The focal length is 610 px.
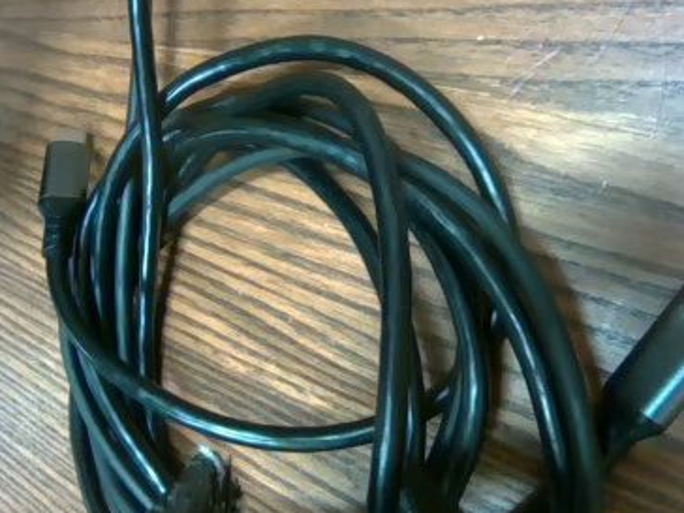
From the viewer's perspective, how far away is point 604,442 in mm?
101

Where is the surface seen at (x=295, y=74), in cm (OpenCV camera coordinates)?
(-1.1, -4.1, 13.9)

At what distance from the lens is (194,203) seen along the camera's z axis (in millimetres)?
147

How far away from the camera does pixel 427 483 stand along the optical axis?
82mm

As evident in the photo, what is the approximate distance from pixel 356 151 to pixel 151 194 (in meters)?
0.055

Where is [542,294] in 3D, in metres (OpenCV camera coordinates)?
(0.033, 0.006, 0.102)

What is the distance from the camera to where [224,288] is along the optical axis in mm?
145

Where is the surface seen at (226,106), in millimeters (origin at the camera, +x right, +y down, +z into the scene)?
(-26, -34, 139)

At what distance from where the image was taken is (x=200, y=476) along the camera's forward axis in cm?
8.3

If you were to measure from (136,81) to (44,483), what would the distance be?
0.119 meters

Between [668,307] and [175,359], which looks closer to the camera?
[668,307]

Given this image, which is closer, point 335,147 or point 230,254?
point 335,147

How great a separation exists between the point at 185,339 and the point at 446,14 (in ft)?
0.313

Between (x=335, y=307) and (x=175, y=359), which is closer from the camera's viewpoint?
(x=335, y=307)

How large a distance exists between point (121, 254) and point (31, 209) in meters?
0.054

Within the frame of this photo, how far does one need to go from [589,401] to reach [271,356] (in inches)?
2.68

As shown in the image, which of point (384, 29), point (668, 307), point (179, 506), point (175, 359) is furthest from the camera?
point (175, 359)

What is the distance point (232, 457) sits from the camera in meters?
0.141

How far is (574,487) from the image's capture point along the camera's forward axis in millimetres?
96

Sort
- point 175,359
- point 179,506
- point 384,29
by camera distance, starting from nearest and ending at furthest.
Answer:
point 179,506 → point 384,29 → point 175,359

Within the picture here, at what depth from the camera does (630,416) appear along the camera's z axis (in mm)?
98

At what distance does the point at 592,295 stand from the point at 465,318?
2.2 centimetres

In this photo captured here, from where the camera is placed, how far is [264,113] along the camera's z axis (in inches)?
5.21
